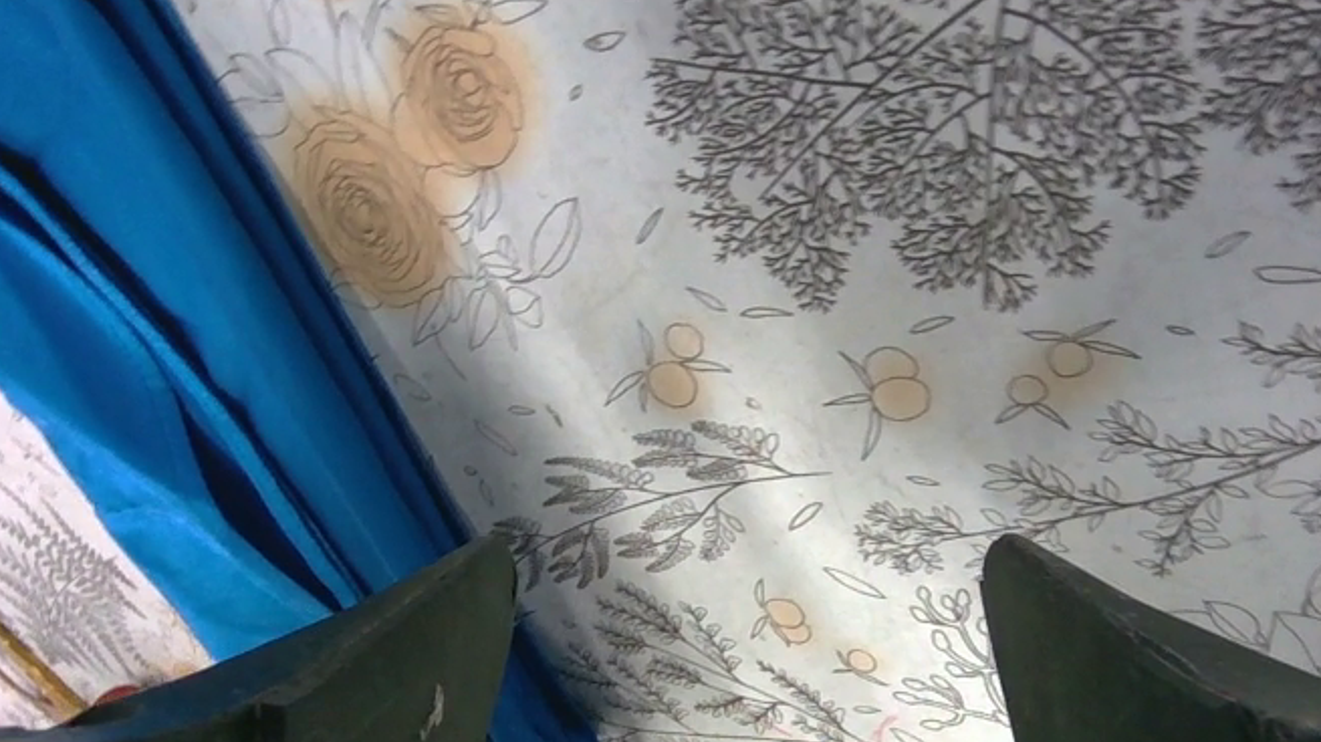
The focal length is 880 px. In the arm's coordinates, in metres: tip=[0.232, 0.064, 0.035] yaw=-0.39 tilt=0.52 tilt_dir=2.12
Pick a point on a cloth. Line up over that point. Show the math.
Cloth: at (105, 271)
Going straight down, the gripper lands at: (815, 460)
Gap right in the image ~ -0.190 m
Gap up in the image ~ 0.015 m
Image right, in the arm's axes = (cos(yaw), sin(yaw)) = (cos(-0.39), sin(-0.39)) = (0.925, -0.380)
Image up, in the arm's axes = (-sin(yaw), cos(yaw)) = (0.380, 0.925)
Move = gap right * image right + gap up * image up = -0.190 * (0.925, -0.380) + 0.015 * (0.380, 0.925) = (-0.170, 0.086) m
New position = tip + move = (0.232, 0.064) + (-0.170, 0.086) = (0.062, 0.150) m
Distance to move = sqrt((-0.170)**2 + 0.086**2) = 0.191 m
Lined up already (within 0.02 m)? 0.191 >= 0.02, so no
